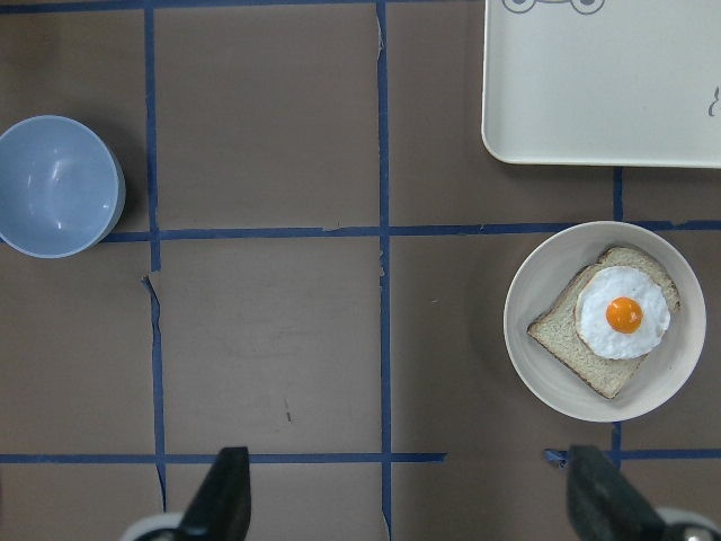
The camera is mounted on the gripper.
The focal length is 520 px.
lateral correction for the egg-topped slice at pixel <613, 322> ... right
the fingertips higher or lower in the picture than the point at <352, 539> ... higher
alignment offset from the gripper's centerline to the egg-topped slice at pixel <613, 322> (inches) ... right: 9.0, down: 1.2
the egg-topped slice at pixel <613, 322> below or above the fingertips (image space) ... above
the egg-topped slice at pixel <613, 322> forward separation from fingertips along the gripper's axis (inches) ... 13.7
